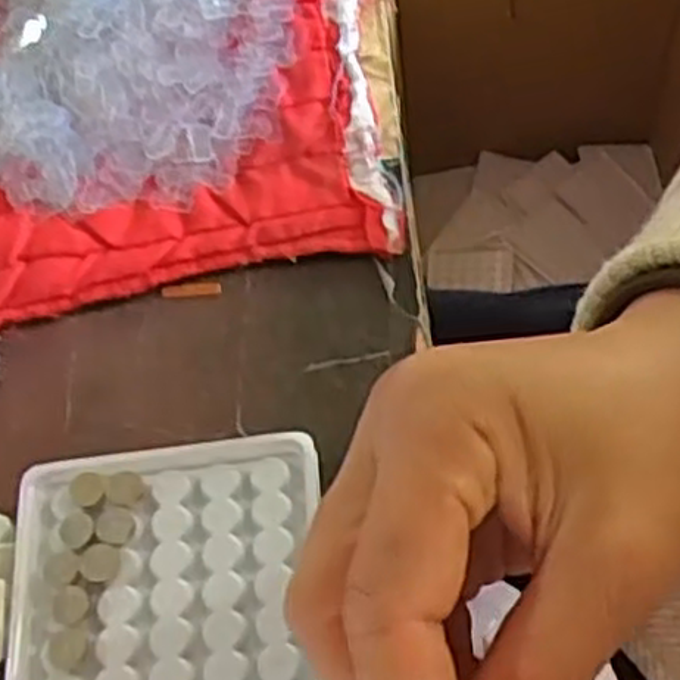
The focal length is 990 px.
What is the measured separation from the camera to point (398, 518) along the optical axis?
0.622ft

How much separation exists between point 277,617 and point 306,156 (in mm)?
183

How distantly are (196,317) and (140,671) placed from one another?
0.130 metres

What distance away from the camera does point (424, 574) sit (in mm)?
188

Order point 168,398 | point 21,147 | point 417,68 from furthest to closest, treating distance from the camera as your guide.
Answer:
point 417,68 > point 21,147 > point 168,398

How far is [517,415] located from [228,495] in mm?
150

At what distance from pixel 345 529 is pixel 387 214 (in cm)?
19.7

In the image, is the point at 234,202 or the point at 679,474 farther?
the point at 234,202

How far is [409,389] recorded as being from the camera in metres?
0.203

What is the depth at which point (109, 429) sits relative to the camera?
0.363m

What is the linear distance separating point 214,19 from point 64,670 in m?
0.268

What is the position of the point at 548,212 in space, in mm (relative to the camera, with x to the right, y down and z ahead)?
(246, -150, 1146)

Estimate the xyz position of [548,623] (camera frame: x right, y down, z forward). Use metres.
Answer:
(0.041, 0.055, 0.196)

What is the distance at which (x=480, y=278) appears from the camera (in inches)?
42.60

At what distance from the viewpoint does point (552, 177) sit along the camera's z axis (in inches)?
45.74

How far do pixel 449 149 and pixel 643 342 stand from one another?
95.9 cm

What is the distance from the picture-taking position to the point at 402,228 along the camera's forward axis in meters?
0.383

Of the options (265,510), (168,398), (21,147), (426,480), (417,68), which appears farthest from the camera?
(417,68)

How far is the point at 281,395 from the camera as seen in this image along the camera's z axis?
36.1cm

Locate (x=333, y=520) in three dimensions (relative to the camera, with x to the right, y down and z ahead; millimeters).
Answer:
(-1, 37, 210)

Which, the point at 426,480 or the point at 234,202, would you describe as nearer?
the point at 426,480

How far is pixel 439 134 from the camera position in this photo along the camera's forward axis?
1119 mm

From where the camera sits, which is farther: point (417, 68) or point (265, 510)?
point (417, 68)
